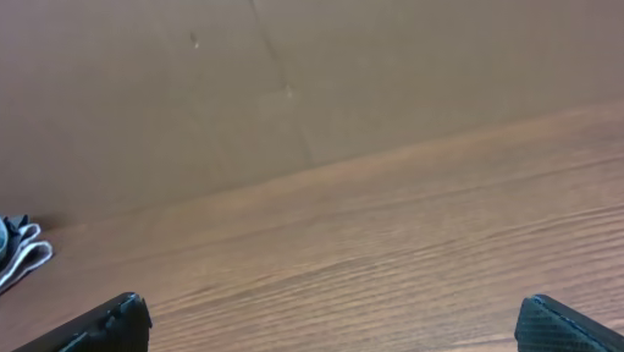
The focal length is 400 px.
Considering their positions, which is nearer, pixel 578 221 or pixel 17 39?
pixel 578 221

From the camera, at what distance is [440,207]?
0.444 metres

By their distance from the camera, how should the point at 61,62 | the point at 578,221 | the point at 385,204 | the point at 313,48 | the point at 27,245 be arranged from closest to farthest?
the point at 578,221, the point at 385,204, the point at 313,48, the point at 61,62, the point at 27,245

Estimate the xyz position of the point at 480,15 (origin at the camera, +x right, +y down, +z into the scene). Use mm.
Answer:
(226, -215, 514)

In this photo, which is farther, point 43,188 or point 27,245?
point 43,188

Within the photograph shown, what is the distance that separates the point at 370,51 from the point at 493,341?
40.4 cm

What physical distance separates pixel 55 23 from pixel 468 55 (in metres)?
0.582

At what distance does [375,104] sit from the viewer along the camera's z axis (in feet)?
1.931

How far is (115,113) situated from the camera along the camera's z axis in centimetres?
63.1

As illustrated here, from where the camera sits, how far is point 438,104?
0.579 m

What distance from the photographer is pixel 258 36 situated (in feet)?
1.819

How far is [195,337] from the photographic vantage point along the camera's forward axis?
38.3 cm

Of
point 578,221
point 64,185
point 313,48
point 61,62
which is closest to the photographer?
point 578,221

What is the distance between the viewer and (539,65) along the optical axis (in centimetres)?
53.8

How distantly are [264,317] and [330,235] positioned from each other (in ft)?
0.414

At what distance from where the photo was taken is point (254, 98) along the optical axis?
60.0 cm

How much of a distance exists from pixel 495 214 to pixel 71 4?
1.993 ft

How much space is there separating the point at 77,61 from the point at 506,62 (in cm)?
62.0

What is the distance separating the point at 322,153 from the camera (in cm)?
63.7

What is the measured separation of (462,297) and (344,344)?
0.103 m

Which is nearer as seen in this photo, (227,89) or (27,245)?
(227,89)

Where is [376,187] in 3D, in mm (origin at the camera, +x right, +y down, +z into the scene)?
(88, 15, 530)

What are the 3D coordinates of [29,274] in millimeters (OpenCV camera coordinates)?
(-431, 151, 628)
